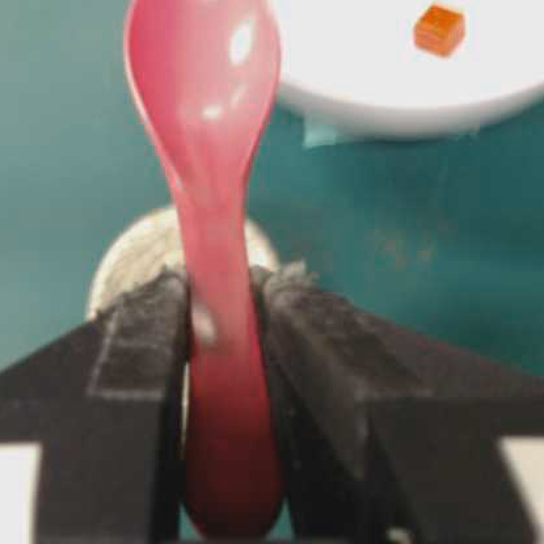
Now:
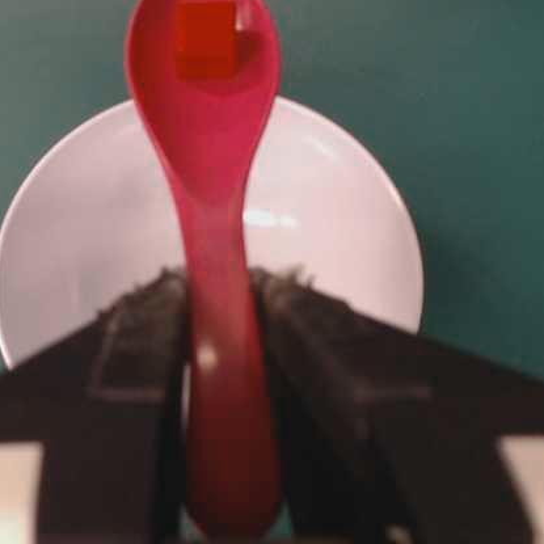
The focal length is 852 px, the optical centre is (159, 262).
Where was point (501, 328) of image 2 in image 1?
out of view
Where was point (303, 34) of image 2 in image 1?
out of view
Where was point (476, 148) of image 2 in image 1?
out of view
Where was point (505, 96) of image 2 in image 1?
out of view
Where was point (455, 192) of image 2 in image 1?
out of view
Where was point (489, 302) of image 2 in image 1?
out of view
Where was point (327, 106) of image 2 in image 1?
out of view
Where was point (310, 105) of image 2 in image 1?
out of view
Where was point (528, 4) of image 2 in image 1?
out of view
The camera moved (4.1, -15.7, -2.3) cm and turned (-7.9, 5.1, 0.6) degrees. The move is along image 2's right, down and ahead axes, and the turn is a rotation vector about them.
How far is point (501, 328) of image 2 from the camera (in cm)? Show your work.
In image 1: out of view, so can't triangulate
Depth by eye ≈ 35.5 cm
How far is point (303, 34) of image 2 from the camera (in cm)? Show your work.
In image 1: out of view, so can't triangulate
Depth by eye ≈ 42.0 cm
